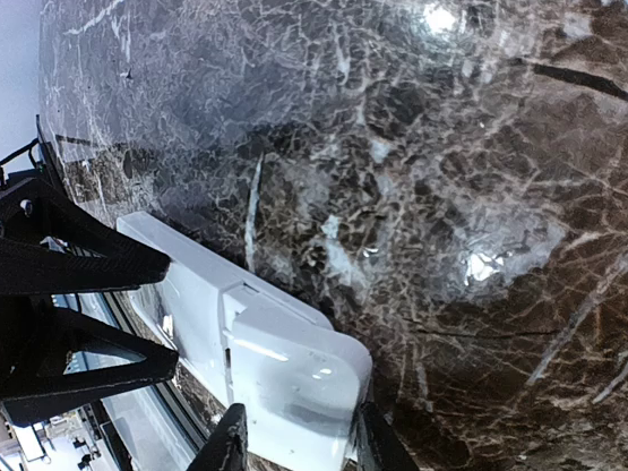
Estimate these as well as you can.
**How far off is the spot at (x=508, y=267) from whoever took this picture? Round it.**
Its depth is about 7 cm.

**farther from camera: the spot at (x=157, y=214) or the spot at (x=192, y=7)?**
The spot at (x=157, y=214), it's more distant.

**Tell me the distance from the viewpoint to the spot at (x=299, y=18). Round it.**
The depth is 9 cm.

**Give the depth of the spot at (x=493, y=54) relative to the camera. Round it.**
Its depth is about 6 cm.

